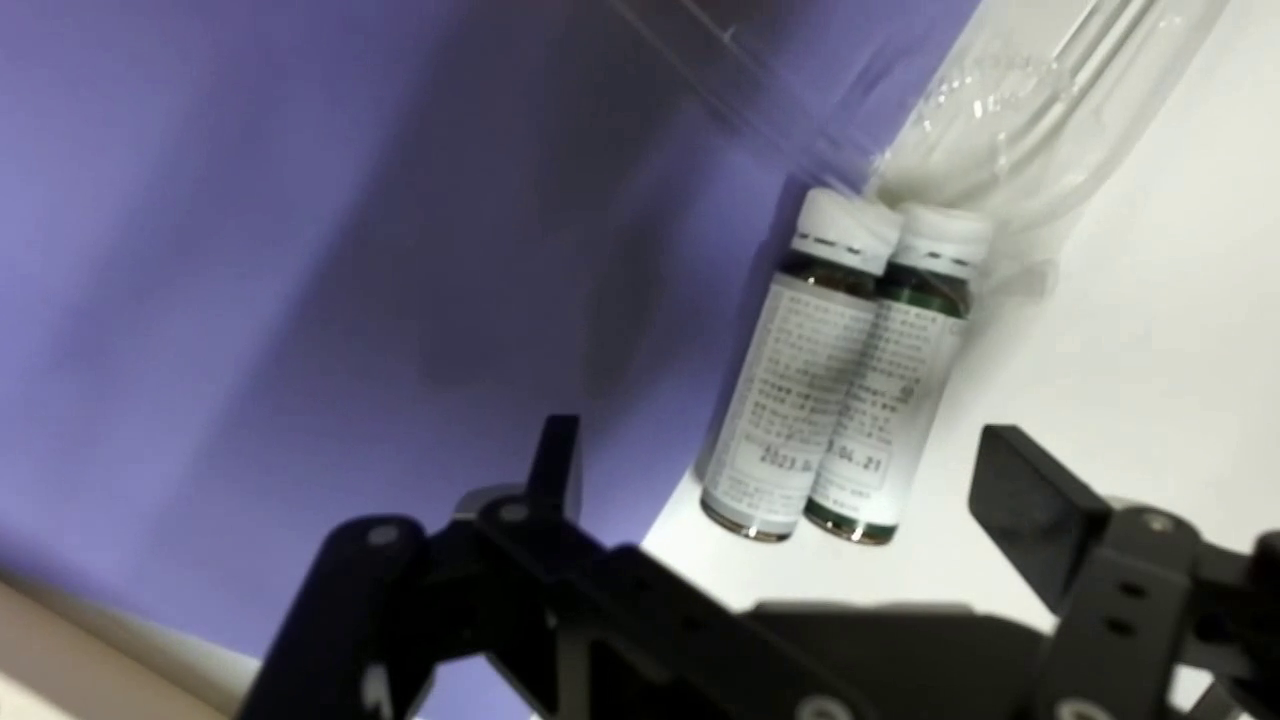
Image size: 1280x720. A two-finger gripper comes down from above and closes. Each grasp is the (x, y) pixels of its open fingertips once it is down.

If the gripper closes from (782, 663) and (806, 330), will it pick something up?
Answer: No

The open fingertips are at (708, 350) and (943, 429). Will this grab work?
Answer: Yes

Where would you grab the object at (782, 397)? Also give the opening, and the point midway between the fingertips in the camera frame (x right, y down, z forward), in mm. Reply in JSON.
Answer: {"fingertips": [[668, 345], [979, 414]], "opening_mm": 85, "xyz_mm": [46, 4, 180]}

